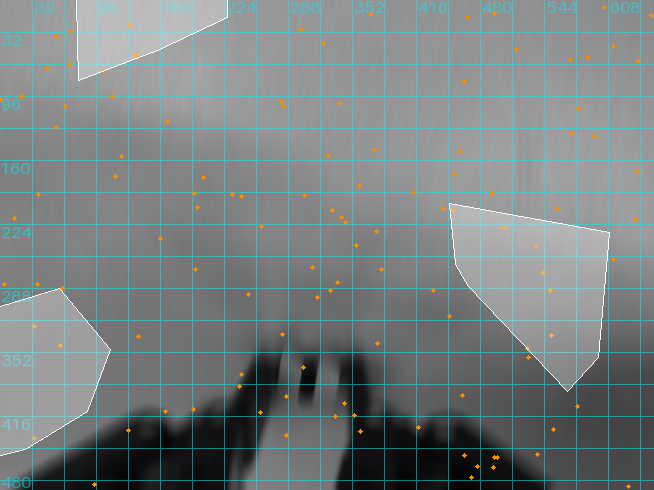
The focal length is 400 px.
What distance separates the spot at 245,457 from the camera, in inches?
4.9 inches
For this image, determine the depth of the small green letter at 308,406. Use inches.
5.8 inches
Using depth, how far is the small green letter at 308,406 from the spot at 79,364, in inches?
3.6 inches
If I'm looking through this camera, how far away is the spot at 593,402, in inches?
5.9 inches
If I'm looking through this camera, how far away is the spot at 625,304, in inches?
5.6 inches
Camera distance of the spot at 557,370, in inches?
5.9 inches
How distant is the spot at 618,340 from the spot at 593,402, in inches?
1.0 inches
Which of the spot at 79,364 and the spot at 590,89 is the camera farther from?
The spot at 79,364
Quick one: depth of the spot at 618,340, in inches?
5.7 inches
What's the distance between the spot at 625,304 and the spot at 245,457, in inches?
5.6 inches
